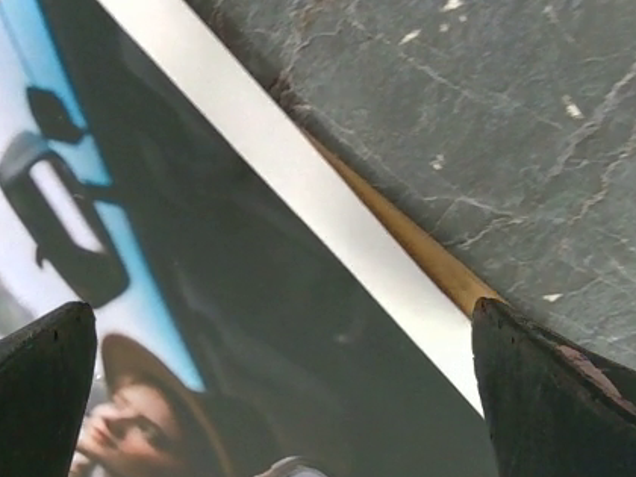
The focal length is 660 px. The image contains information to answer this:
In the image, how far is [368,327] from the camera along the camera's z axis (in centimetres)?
17.3

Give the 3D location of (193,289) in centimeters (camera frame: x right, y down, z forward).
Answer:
(-3.6, 1.5, 18.7)

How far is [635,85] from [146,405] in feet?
0.566

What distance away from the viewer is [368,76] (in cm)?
14.4

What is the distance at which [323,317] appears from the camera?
0.177 m

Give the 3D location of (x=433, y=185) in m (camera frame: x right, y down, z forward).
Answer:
(0.026, -0.012, 0.152)

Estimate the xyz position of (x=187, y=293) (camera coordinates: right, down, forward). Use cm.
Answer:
(-3.8, 1.6, 18.8)

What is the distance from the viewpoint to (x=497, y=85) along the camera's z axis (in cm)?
13.7

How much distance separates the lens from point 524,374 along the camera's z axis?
0.117m

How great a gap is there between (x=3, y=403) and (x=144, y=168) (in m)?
0.085

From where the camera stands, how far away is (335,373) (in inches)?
7.28

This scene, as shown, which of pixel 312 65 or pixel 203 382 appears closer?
pixel 312 65

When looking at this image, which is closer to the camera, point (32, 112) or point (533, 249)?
point (533, 249)

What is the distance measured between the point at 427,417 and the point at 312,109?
0.293 feet

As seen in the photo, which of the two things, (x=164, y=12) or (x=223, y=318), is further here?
(x=223, y=318)

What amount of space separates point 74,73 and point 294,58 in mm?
59

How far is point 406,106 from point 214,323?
0.086 metres

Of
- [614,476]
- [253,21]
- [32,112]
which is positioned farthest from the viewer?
[32,112]

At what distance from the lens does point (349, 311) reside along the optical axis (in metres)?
0.173

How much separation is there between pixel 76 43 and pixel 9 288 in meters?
0.095

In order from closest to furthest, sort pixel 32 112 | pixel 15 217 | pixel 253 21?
pixel 253 21 < pixel 32 112 < pixel 15 217

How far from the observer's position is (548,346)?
11.2cm

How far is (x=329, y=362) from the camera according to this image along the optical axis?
0.601 feet
